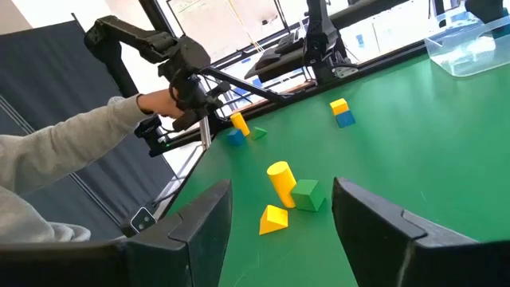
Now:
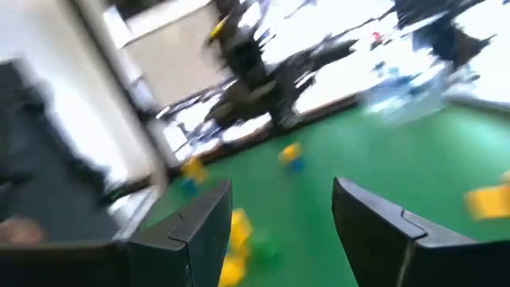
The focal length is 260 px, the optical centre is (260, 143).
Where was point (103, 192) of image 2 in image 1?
[155, 144]
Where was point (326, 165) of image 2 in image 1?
[377, 120]
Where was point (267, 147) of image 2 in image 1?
[315, 100]
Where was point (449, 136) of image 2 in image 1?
out of view
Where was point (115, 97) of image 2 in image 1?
hidden
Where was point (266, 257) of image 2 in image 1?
[312, 206]
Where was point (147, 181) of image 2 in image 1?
[196, 134]
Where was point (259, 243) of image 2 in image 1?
[306, 193]
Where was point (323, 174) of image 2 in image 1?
[373, 129]
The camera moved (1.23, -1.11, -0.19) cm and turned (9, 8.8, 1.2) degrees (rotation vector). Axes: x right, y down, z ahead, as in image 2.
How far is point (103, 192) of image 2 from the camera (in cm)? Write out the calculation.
In image 1: (155, 144)
Lens distortion: small
Corrected for the turn = (155, 144) rotated by (-9, -8.8, -1.2) degrees = (104, 190)
Shift in y = 190 - 192 = -2 px, too small to triangulate
Estimated depth ~ 80.9 cm
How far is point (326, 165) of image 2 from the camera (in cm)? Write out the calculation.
In image 1: (377, 120)
Lens distortion: small
Corrected for the turn = (377, 120) rotated by (-9, -8.8, -1.2) degrees = (331, 159)
Shift in y = 159 - 165 = -6 px, too small to triangulate
Estimated depth ~ 50.7 cm
